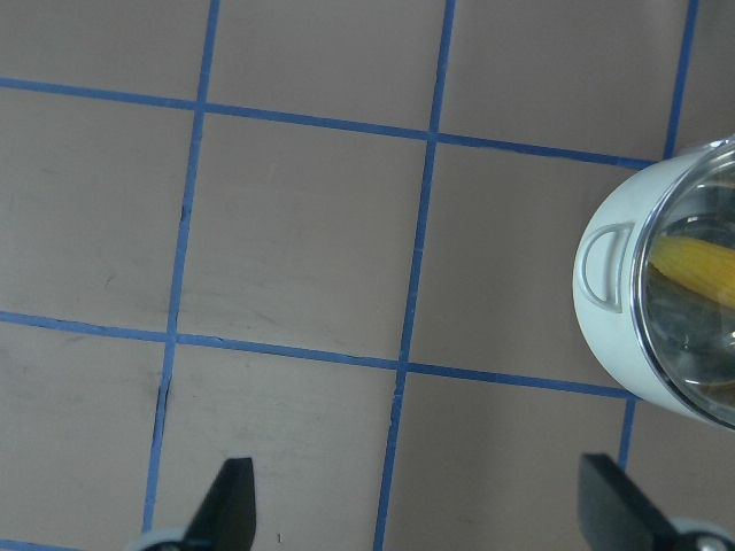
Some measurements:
The arm brings its fingertips to the lid at x=682, y=295 by translating the gripper 28.5cm right, 0.3cm up and 34.7cm forward.
In the plane perpendicular to the gripper's axis, the tool must move to align with the corn at x=697, y=264 by 27.0cm right and 3.7cm up.
The z-distance from the camera to the corn at x=697, y=264 is 45.8cm.
